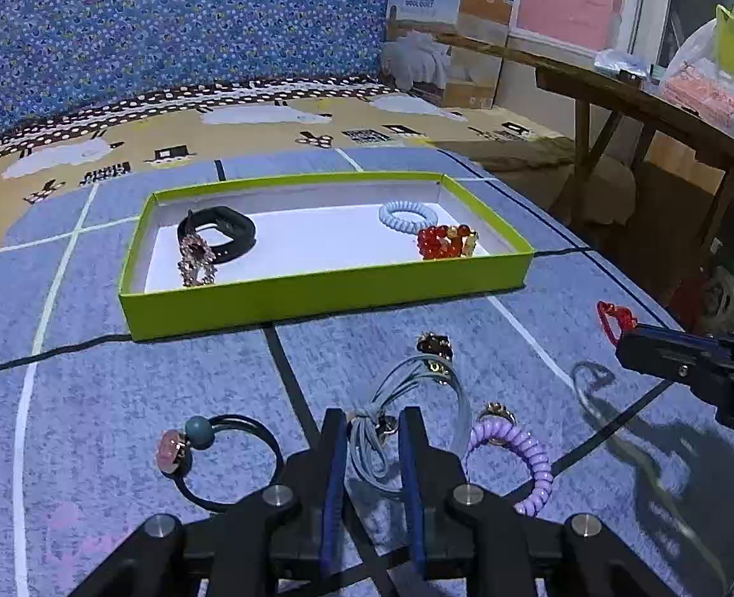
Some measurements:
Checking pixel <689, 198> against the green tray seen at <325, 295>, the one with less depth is the green tray seen at <325, 295>.
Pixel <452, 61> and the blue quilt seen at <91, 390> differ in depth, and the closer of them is the blue quilt seen at <91, 390>.
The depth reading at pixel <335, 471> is 8.9 cm.
